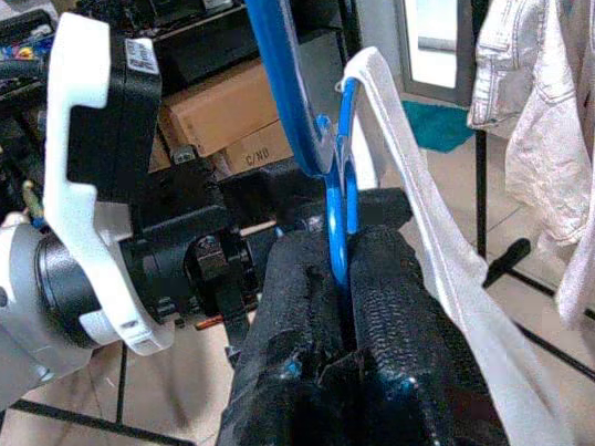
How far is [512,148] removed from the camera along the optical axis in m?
0.665

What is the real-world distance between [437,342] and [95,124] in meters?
0.098

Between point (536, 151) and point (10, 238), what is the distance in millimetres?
649

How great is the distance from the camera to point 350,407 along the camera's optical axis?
62 mm

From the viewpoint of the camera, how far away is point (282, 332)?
0.213ft

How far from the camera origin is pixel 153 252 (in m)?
0.150

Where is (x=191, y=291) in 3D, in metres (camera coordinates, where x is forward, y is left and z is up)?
(0.155, 0.036, -0.024)

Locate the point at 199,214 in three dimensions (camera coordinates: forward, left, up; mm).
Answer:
(151, 33, 3)

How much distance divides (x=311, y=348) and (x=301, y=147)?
0.034m

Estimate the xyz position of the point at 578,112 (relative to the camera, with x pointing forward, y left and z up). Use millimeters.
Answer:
(624, -409, 161)

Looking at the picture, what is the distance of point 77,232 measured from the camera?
129 millimetres

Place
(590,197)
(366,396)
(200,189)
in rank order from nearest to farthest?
(366,396), (200,189), (590,197)

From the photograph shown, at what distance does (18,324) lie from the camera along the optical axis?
160 millimetres

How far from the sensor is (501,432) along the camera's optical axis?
0.059 meters

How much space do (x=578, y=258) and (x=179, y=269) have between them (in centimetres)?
68.0

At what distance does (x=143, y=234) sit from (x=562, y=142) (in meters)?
0.606

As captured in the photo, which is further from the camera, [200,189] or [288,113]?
[200,189]

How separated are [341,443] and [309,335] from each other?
1.5 cm

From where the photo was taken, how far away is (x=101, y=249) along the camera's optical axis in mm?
135

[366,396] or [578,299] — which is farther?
[578,299]

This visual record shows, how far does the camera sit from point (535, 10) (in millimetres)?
578

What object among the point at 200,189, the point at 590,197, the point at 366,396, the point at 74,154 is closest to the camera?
the point at 366,396

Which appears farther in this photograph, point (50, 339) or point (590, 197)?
point (590, 197)
